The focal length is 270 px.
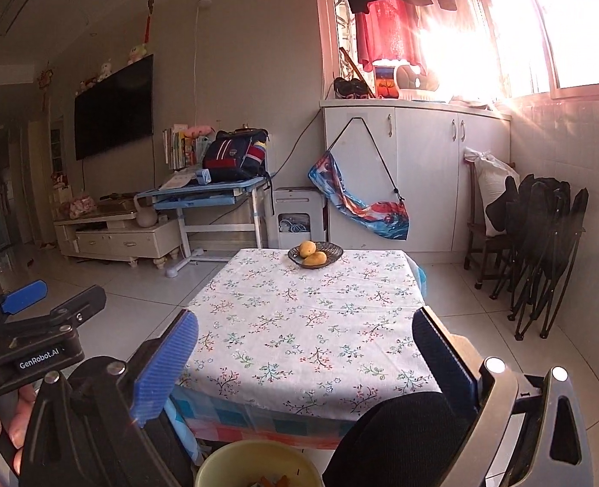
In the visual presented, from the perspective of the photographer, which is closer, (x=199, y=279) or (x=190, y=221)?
(x=199, y=279)

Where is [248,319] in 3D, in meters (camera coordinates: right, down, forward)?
(-0.097, 0.145, 0.483)

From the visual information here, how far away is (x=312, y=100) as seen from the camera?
4.933 ft

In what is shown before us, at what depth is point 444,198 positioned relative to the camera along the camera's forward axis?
1374 mm

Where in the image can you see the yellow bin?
[255,476]

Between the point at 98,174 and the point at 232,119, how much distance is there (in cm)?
156.8

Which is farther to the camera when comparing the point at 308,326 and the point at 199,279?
the point at 199,279

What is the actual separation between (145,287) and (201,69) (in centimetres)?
154.7

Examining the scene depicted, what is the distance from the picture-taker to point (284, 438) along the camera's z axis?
38.5cm

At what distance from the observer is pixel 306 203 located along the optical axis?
1.528 metres

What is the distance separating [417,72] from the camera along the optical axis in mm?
1300

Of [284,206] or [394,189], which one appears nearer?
[394,189]

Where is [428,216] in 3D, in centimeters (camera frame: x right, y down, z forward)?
(75.9, -15.7, 143.1)

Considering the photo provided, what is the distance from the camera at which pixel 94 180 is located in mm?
2016

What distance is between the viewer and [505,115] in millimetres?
1095

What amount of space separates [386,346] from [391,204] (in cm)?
115.8

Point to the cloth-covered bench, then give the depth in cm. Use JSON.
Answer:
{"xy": [305, 324], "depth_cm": 46.3}

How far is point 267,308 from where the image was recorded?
51.9 centimetres

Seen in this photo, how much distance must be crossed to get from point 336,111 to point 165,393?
58.35 inches
